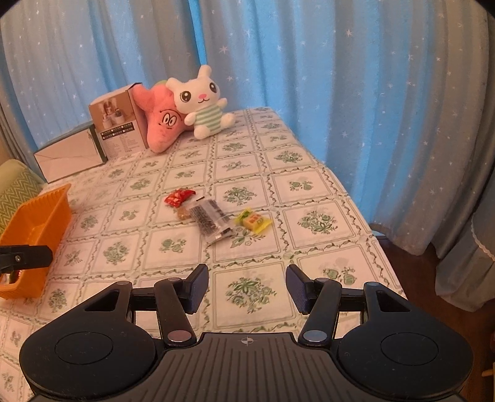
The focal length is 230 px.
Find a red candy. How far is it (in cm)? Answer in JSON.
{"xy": [179, 196], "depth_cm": 37.5}
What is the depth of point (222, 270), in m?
0.277
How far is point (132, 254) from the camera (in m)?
0.312
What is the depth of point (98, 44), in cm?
61.8
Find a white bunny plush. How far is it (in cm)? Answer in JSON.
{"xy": [196, 98], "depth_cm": 50.6}
